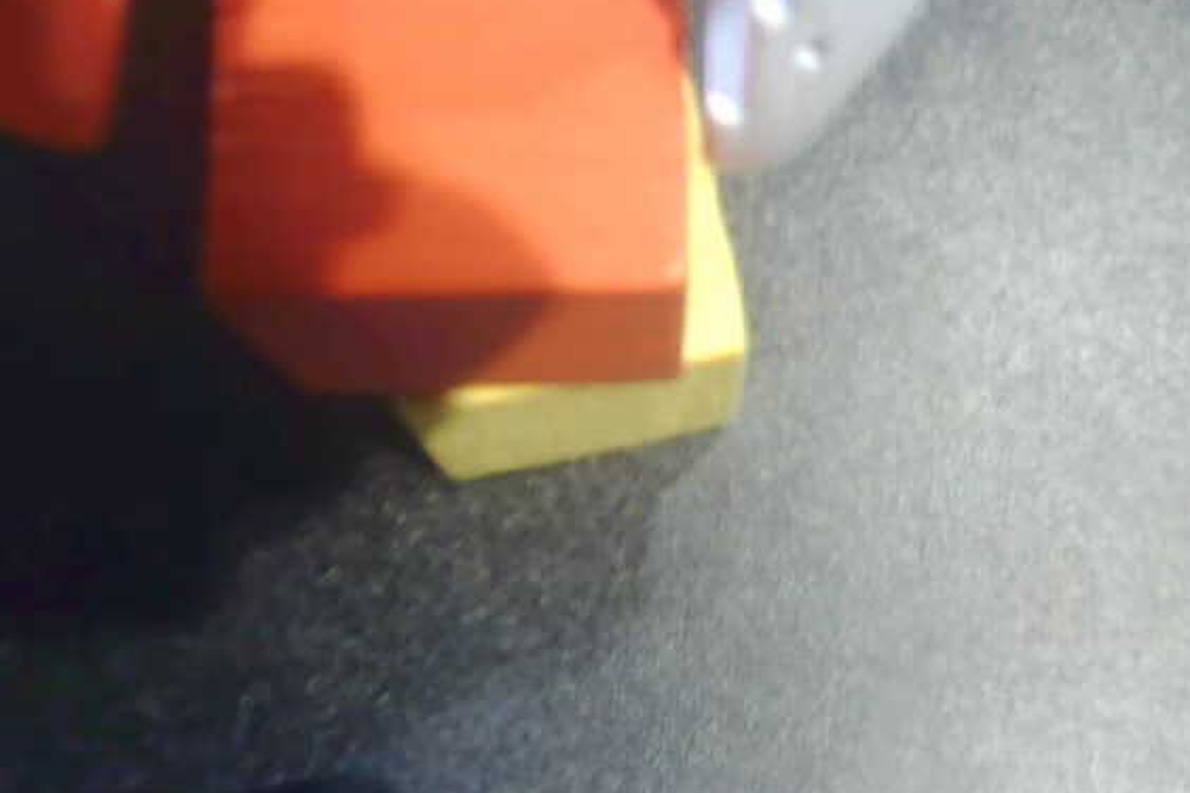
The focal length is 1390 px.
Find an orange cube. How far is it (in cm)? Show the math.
Pixel: (449, 191)
Edge pixels: (212, 128), (683, 128)
Size in the image = 683 − 212 = 471 px
Physical size ≈ 3.2 cm
Depth = focal length × physical size ÷ size in the image = 1390 × 3.2 ÷ 471 = 9.4 cm
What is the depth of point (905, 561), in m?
0.142
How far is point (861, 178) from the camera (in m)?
0.154
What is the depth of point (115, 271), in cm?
14.8
